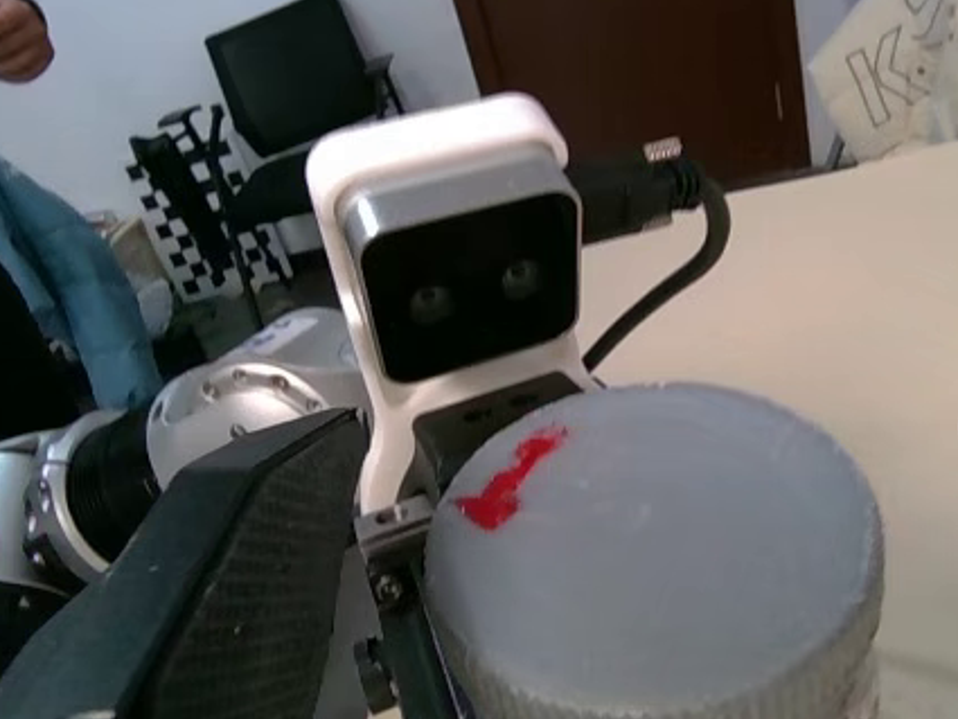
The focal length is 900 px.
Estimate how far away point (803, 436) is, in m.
0.099
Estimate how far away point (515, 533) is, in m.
0.094
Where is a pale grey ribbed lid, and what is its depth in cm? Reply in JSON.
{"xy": [652, 562], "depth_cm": 8.8}
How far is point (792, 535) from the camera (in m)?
0.088
